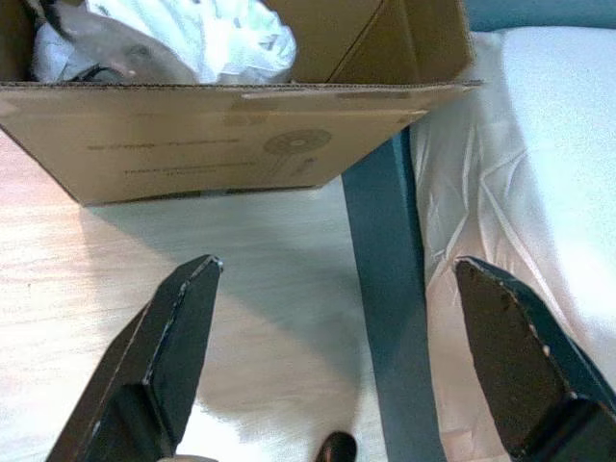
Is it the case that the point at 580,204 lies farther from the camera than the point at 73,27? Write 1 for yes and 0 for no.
1
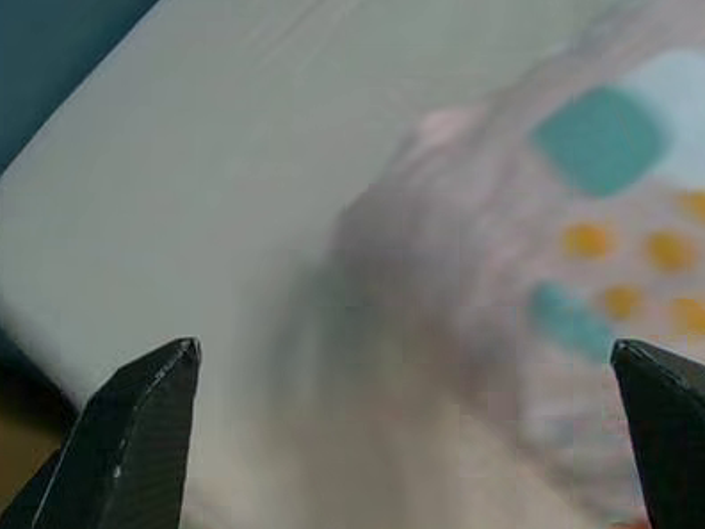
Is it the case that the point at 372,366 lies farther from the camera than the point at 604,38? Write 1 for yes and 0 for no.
1
